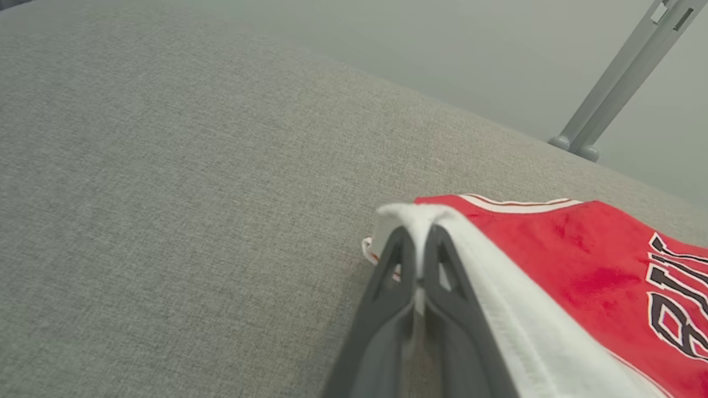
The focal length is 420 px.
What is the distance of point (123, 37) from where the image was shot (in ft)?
1.082

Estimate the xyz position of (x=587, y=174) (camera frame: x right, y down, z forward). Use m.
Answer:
(0.218, -0.023, 0.364)

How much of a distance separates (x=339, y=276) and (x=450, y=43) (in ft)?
1.753

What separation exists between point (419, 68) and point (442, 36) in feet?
0.202

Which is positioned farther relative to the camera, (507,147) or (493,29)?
(493,29)

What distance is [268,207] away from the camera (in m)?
0.239

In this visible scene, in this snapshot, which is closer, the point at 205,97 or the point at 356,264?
the point at 356,264

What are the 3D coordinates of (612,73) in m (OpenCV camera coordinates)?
(0.407, -0.200, 0.612)

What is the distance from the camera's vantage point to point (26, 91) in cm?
26.5

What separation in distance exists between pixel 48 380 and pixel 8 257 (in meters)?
0.062

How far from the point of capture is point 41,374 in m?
0.162

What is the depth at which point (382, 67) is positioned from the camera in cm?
68.8

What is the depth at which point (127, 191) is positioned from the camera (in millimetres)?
227

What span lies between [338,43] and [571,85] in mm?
382

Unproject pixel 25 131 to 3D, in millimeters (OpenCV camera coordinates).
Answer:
(-176, -36, 242)

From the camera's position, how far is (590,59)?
60.8 cm

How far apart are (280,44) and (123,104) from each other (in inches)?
6.12

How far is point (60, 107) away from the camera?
0.261m

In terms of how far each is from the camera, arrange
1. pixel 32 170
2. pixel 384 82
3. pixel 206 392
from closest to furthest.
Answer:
pixel 206 392 < pixel 32 170 < pixel 384 82

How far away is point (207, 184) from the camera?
241 millimetres

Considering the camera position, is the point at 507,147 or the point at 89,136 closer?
the point at 89,136

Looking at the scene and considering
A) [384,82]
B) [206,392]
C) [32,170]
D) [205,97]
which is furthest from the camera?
[384,82]

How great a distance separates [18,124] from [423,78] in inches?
21.94
